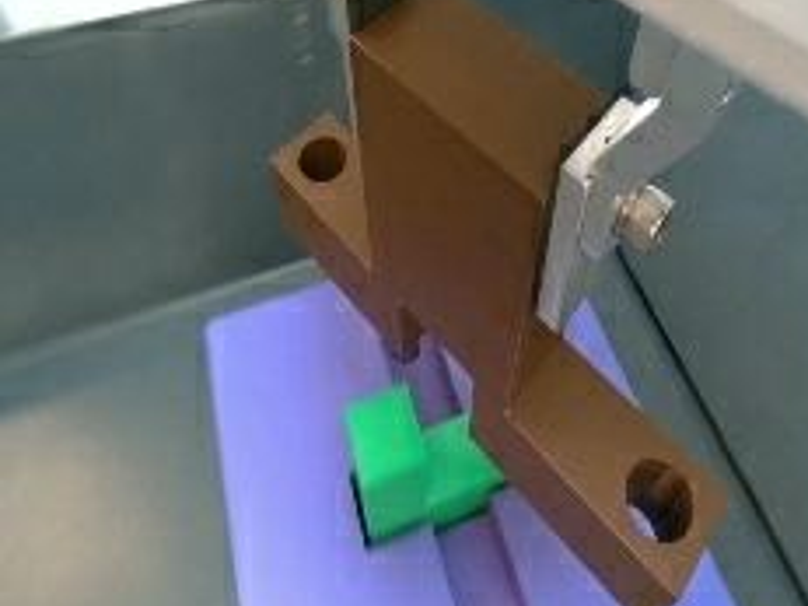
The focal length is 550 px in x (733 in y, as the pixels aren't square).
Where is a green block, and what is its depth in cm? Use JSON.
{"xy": [383, 432], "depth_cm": 24.4}
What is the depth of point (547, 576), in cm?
27.3
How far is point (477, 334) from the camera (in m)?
0.162
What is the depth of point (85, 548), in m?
0.318
